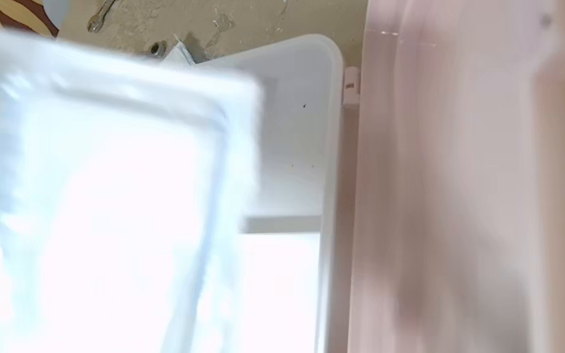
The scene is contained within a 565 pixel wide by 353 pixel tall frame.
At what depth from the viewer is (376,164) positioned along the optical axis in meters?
0.20

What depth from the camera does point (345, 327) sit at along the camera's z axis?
7.52 inches

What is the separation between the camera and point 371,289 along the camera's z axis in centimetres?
18.7

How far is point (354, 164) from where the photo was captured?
0.21 metres

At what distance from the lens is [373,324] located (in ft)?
0.60

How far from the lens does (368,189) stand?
0.20 metres

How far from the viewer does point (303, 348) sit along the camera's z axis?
215 mm

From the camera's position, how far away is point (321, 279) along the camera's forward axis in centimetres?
19.7

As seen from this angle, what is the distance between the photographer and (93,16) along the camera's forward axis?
67.9 cm
